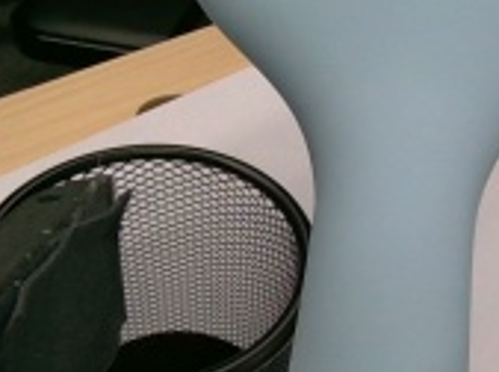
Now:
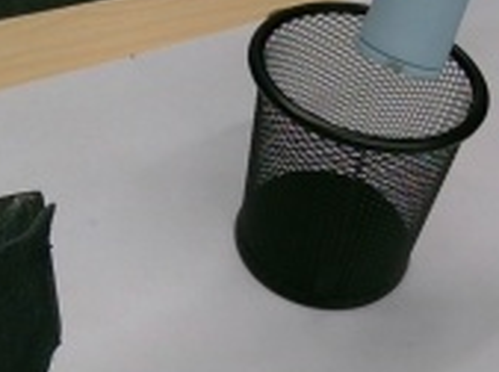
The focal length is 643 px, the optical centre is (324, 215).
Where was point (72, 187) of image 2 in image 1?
out of view
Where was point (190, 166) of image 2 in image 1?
hidden
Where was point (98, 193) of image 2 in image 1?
out of view
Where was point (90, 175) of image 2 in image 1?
out of view
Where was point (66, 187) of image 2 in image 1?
out of view
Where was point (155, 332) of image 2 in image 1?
out of view
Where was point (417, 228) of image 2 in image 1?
out of view
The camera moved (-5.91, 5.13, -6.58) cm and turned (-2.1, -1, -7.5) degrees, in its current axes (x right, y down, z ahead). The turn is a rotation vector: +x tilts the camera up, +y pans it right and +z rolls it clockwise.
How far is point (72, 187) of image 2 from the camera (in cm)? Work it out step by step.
Match in image 1: out of view, so can't triangulate
Depth: about 30.3 cm
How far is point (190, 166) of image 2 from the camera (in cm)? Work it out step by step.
Match in image 1: hidden, so can't triangulate
Depth: about 32.6 cm
